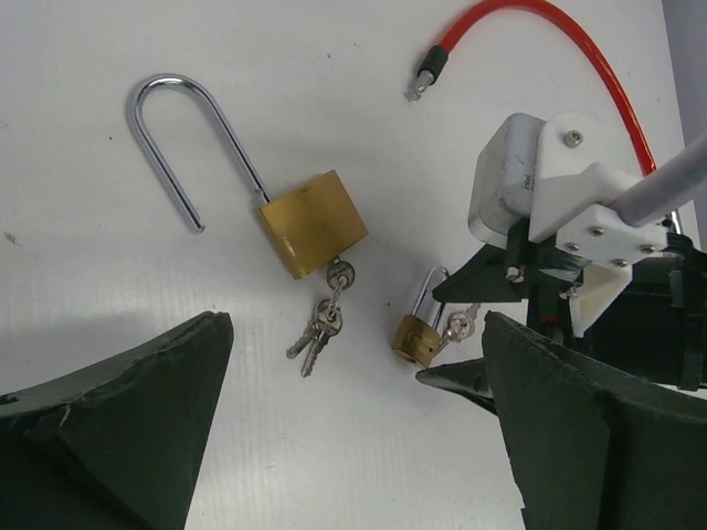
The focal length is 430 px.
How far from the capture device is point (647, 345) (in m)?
0.178

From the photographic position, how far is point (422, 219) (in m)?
0.316

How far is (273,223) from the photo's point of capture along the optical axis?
9.18 inches

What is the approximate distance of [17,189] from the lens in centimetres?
18.2

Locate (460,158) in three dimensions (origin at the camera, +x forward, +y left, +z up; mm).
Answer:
(348, -85, 89)

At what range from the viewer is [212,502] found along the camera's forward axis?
211 mm

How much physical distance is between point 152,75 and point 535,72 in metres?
0.368

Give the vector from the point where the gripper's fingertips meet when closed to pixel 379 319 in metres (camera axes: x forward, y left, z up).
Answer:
(0.133, -0.016, -0.015)

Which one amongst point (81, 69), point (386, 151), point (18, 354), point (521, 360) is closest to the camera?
point (521, 360)

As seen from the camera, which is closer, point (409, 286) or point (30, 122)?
point (30, 122)

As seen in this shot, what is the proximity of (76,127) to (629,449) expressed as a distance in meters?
0.234

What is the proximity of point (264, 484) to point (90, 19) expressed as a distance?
0.247 metres

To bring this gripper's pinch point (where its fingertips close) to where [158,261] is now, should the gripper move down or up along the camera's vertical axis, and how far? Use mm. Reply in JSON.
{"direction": "up", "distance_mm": 22}

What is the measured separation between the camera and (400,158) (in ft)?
1.018

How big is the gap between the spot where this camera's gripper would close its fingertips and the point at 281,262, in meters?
0.109

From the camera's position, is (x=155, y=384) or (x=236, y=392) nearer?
(x=155, y=384)

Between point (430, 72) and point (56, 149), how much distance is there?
247mm

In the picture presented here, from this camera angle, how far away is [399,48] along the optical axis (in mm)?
323

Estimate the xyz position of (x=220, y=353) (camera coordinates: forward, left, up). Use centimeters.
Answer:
(14.2, 4.4, -2.8)

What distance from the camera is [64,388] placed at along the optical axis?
81 millimetres

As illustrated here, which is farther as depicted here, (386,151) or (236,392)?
(386,151)

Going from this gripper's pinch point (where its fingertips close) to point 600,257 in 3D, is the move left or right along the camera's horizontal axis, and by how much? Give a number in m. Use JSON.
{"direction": "right", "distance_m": 0.083}

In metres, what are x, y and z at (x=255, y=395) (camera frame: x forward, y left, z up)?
(0.230, 0.052, -0.067)

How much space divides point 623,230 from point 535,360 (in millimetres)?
58

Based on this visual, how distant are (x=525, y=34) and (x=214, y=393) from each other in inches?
17.88

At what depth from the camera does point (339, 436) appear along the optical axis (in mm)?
256

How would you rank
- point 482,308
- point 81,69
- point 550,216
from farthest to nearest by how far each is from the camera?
point 482,308, point 81,69, point 550,216
